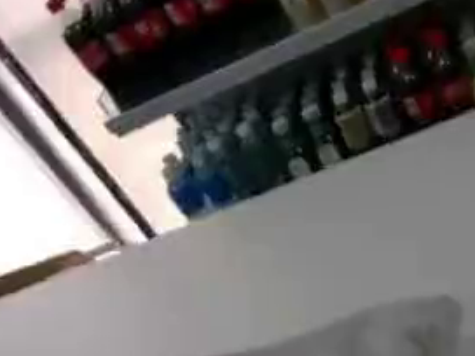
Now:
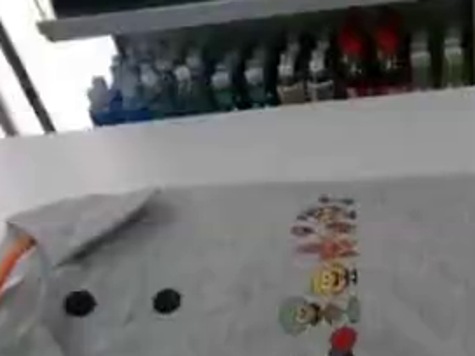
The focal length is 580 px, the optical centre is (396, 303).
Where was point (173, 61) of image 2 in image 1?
[232, 121]
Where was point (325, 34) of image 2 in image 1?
[370, 50]
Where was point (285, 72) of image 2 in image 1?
[340, 100]
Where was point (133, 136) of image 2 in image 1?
[223, 226]
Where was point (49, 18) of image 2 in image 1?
[114, 115]
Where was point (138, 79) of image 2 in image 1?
[204, 147]
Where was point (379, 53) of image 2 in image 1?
[429, 53]
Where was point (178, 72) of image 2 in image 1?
[239, 129]
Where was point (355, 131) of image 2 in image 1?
[452, 162]
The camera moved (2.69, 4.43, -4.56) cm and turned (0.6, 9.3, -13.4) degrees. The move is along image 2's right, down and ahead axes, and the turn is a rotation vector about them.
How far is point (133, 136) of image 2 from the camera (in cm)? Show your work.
Same point in image 1: (223, 226)
Lens distortion: small
Corrected for the turn = (223, 226) rotated by (-0.6, -9.3, 13.4) degrees = (140, 176)
Parallax in y = 176 - 136 = 40 px
Pixels from centre = 176 - 303 = -127 px
Depth = (focal length * move down - pixels from centre * move ahead) / parallax = (580 * 4.43 - (-127) * (-4.56)) / 40 = (2569.4 - 579.12) / 40 = 1990.28 / 40 = 49.8 cm
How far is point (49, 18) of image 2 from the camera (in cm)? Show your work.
Same point in image 1: (114, 115)
Lens distortion: too large to triangulate
Estimated depth ~ 117.3 cm
